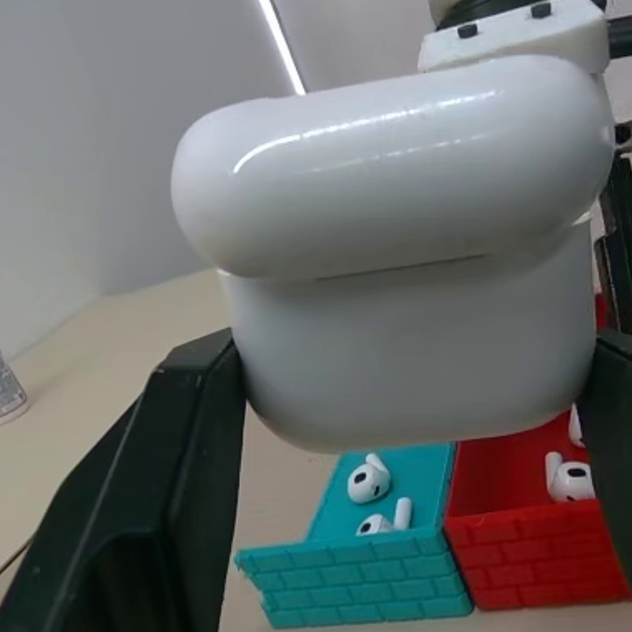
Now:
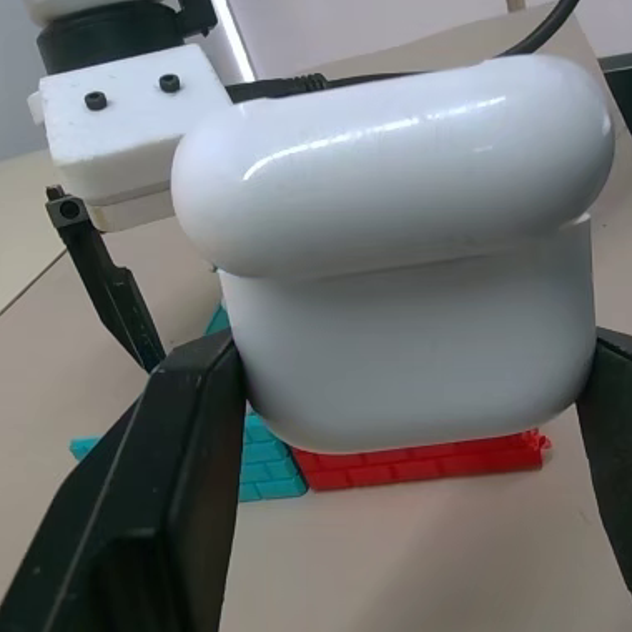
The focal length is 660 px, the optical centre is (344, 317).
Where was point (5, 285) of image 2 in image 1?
hidden
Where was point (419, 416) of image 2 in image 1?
moved
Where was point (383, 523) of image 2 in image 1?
out of view
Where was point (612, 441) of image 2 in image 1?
on the gripper
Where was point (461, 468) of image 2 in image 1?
out of view
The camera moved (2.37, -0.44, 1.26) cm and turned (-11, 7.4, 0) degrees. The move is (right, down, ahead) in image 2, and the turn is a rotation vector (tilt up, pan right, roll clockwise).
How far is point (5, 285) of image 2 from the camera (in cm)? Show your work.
In image 1: hidden, so can't triangulate
Depth ~ 44.5 cm
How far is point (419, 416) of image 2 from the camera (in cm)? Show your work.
In image 1: it moved, so can't triangulate
Depth ~ 9.0 cm
